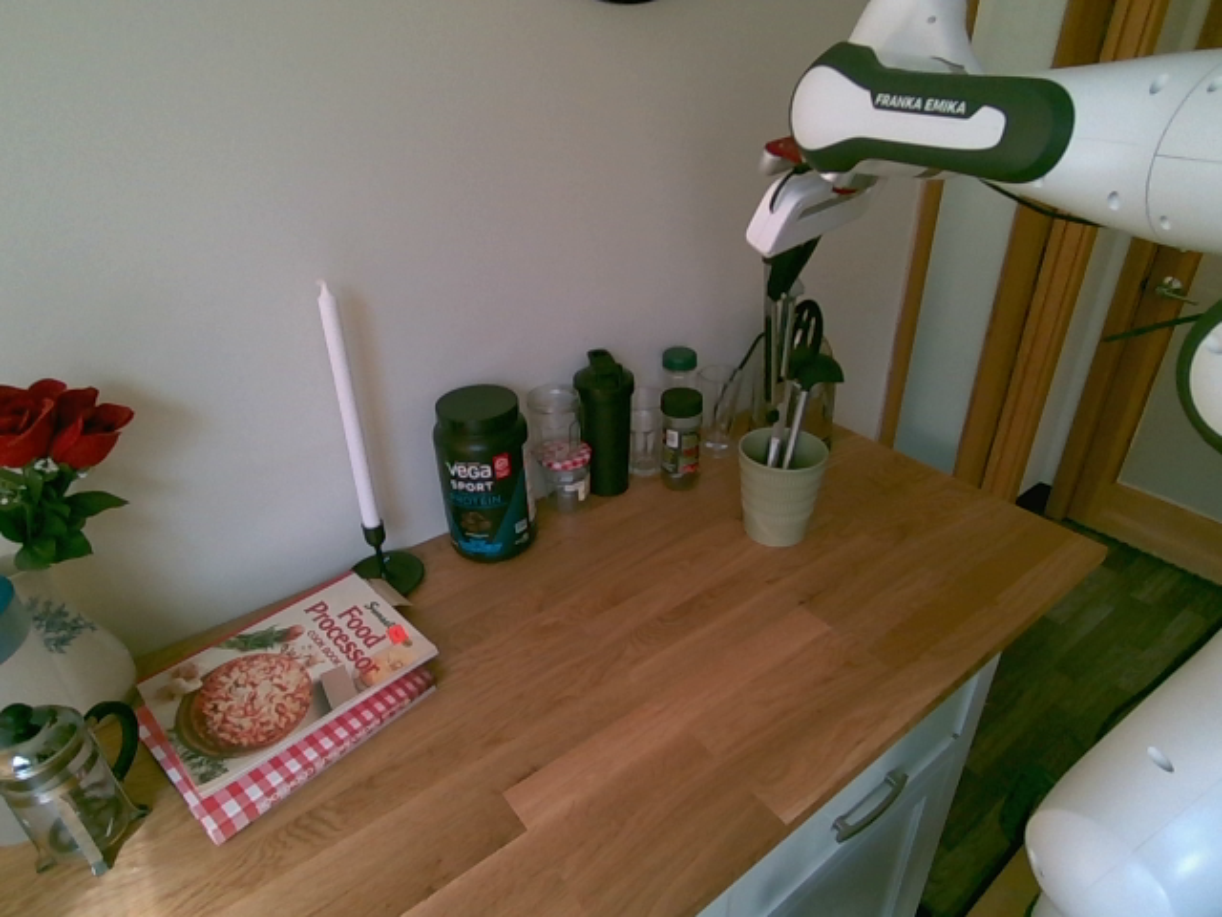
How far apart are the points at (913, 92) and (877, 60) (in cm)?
7.5
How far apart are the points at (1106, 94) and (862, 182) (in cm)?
31.4
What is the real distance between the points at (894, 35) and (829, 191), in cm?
15.3
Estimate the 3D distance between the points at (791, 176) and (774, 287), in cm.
18.4
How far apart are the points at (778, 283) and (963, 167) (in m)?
0.38
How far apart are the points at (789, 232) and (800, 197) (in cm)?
4.3
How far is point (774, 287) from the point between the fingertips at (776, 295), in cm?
1.7
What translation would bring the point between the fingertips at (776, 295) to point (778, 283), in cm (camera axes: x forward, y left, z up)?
-2.4, 0.3, 0.8
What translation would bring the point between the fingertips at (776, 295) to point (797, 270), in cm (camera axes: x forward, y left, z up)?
-3.7, -1.6, 2.1
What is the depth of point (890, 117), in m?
0.56
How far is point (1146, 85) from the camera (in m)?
0.45
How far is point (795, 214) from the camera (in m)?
0.77
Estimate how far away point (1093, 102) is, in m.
0.46
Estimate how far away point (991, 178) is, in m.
0.52
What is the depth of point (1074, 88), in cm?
46.8
